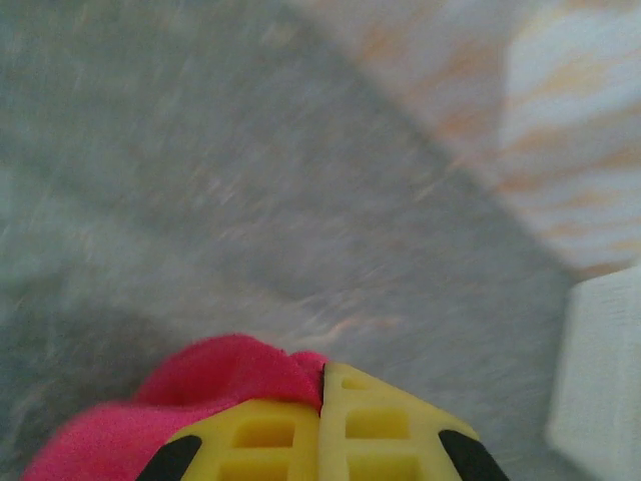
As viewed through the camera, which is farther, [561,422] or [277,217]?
[561,422]

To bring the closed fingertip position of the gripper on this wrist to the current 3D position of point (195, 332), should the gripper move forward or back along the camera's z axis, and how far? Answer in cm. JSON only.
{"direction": "forward", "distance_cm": 21.1}

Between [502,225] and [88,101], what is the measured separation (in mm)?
528

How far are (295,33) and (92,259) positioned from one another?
0.283 m

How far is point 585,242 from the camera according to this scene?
62.1 cm

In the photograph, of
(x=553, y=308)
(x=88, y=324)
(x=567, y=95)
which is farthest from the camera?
(x=553, y=308)

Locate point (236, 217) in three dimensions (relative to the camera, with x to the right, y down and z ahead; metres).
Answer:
(-0.067, -0.020, 0.334)

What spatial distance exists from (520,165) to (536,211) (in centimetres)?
11.5

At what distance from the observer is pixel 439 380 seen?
46.0 cm

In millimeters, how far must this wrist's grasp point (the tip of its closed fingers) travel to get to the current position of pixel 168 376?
204

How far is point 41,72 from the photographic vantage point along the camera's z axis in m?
0.263

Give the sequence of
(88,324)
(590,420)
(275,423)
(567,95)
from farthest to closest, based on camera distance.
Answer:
(590,420)
(567,95)
(88,324)
(275,423)

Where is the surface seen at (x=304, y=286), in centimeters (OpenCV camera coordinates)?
(-1.0, 4.1, 36.6)

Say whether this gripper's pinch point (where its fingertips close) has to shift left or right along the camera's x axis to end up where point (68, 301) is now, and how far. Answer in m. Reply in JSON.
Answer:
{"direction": "left", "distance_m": 0.165}

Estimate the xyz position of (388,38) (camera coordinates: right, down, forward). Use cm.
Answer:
(7.4, -20.7, 39.9)

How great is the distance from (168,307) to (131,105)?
154 millimetres

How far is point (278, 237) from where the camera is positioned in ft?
1.166

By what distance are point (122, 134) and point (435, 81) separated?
323 millimetres

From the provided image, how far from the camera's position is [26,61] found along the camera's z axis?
25.9 centimetres

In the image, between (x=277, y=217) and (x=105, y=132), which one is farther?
(x=277, y=217)

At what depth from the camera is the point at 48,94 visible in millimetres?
264

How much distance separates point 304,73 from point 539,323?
51.0 centimetres

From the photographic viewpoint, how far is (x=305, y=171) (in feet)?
1.245

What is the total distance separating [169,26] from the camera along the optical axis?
0.316m

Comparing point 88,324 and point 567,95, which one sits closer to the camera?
point 88,324

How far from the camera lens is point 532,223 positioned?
61.3cm

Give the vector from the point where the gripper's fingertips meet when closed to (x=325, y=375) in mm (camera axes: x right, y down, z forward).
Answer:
(1, -5, -7)
